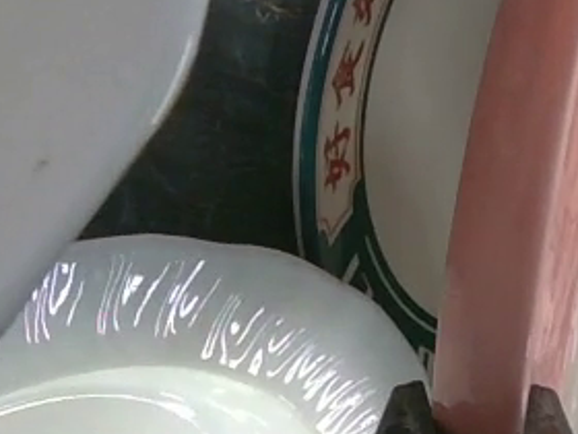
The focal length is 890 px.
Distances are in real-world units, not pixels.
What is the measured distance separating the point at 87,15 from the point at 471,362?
6.7 cm

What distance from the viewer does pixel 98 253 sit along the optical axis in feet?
0.505

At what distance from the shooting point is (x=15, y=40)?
6.9 cm

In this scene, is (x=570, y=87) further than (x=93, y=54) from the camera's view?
Yes

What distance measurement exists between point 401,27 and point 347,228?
49 mm

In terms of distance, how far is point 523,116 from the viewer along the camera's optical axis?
0.363ft

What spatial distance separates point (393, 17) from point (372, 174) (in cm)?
3.7

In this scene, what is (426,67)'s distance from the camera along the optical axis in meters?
0.223

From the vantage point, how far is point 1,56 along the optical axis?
0.069 metres

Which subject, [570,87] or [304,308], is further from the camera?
[304,308]

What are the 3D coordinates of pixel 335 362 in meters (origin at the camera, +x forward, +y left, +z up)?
(0.187, -0.010, -0.030)

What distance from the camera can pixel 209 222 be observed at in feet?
0.682

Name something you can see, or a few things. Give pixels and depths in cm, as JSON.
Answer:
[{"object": "teal-rimmed plate", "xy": [366, 112], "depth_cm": 21.2}]

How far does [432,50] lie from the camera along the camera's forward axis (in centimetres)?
22.2

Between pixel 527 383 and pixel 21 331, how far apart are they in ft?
0.279

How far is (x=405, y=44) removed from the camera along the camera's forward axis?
8.53 inches

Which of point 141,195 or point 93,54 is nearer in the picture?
point 93,54

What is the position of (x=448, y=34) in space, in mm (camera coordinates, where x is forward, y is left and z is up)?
(223, -40, 45)
